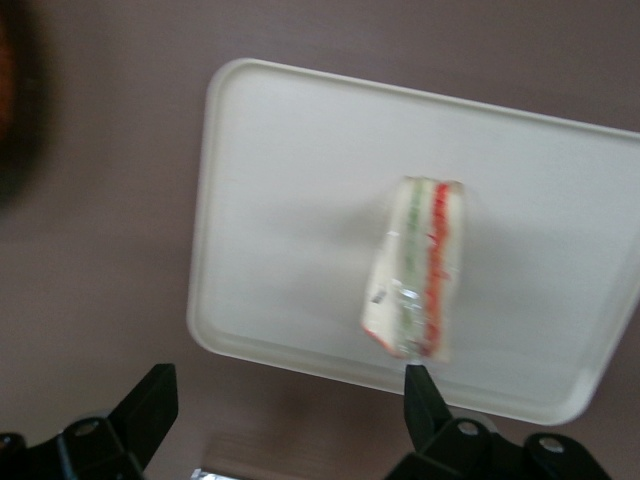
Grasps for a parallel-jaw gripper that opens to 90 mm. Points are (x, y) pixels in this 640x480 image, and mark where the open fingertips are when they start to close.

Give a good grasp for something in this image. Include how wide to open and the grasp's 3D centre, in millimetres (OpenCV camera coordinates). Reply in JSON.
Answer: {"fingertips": [[363, 252], [461, 273]], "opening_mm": 78, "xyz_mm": [70, 14, 303]}

